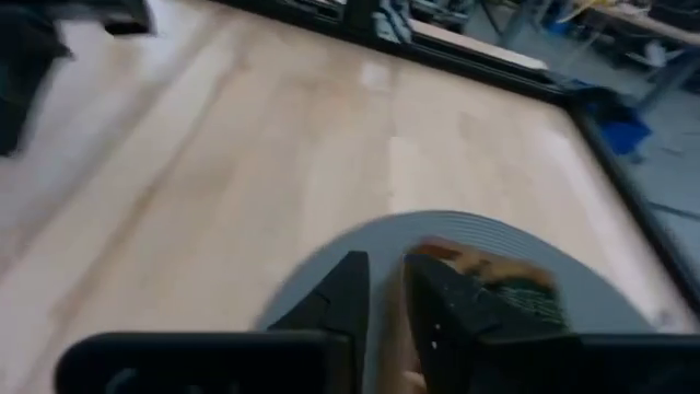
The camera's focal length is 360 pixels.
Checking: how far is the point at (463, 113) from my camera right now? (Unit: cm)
47.7 centimetres
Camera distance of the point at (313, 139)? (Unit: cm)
36.0 centimetres
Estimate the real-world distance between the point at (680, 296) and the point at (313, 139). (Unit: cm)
38.8 centimetres
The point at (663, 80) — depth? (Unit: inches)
88.6 inches
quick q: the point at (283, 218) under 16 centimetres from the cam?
no
